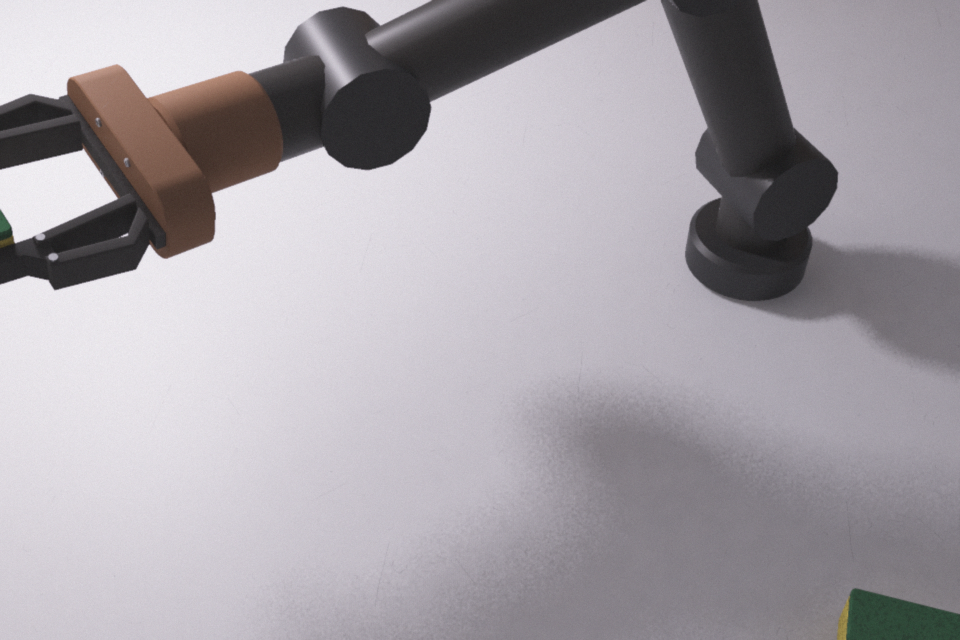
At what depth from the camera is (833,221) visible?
932 millimetres

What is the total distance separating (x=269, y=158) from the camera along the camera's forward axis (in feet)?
2.157

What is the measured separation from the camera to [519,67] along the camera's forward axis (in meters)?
1.094

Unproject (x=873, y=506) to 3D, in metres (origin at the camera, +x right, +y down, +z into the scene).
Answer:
(0.257, 0.122, 0.732)

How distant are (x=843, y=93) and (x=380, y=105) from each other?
1.850ft

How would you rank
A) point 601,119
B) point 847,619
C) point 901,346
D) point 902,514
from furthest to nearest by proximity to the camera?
point 601,119 > point 901,346 > point 902,514 > point 847,619

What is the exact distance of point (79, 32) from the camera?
3.743ft

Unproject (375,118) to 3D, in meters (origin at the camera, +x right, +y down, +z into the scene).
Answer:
(-0.064, -0.123, 0.684)

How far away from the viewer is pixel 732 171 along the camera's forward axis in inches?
31.62

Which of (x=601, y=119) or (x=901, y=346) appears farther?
(x=601, y=119)

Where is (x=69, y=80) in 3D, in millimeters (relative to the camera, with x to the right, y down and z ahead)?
(-233, -136, 637)

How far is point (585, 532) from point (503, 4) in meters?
0.331

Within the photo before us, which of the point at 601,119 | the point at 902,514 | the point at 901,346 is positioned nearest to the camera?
the point at 902,514

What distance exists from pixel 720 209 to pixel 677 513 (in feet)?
0.825

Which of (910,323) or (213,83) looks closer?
(213,83)

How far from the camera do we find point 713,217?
882 millimetres

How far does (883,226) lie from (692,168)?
167 millimetres

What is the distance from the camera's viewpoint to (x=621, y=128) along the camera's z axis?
1024 mm

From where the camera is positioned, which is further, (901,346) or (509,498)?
(901,346)

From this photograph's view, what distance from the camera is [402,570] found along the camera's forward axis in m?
0.699

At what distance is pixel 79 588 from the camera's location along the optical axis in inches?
27.19

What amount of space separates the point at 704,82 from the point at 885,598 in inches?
13.23

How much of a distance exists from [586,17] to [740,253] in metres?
0.267
